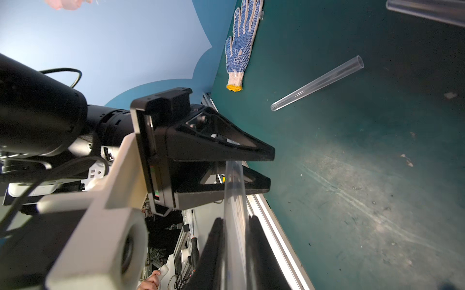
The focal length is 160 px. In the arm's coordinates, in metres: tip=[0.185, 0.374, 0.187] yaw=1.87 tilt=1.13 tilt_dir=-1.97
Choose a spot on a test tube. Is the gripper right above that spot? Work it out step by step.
Test tube: pixel (354, 64)
Going straight down, the gripper lands at: (233, 228)
Offset right in the picture ~ 0.005 m
Offset up in the picture ~ 0.148 m
Picture right, in the arm's axes = (cos(yaw), sin(yaw)) = (cos(1.87), sin(1.87)) = (-0.295, 0.956)
Picture up, in the arm's axes = (-sin(yaw), cos(yaw)) = (-0.956, -0.295)
Move = offset right * picture right + offset up * picture up = 0.005 * (-0.295, 0.956) + 0.148 * (-0.956, -0.295) = (-0.143, -0.039) m
Goal = tip + move = (0.185, 0.374) + (-0.143, -0.039) = (0.042, 0.335) m
Length of the move = sqrt((-0.143)**2 + (-0.039)**2) = 0.148 m
Lined up (within 0.02 m)? 0.148 >= 0.02, so no
